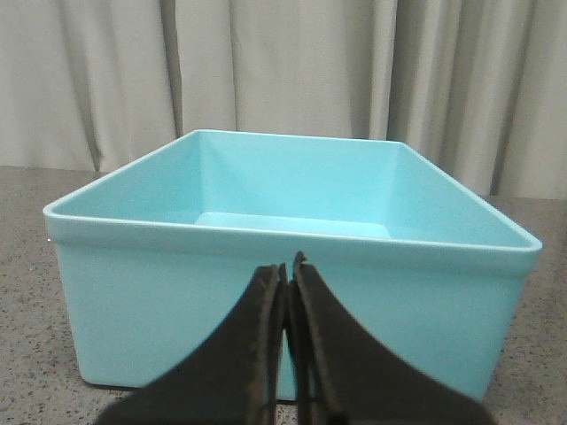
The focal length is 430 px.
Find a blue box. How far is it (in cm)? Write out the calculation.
Pixel: (162, 241)
Edges: (58, 254), (529, 271)
Size in the image = √((529 - 58)² + (271 - 254)²) = 471 px
Physical size ≈ 22.2 cm
Distance from the camera = focal length × physical size / size in the image = 430 × 22.2 / 471 = 20.3 cm
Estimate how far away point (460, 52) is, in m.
0.674
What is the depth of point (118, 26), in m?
0.623
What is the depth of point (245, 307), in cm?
9.3
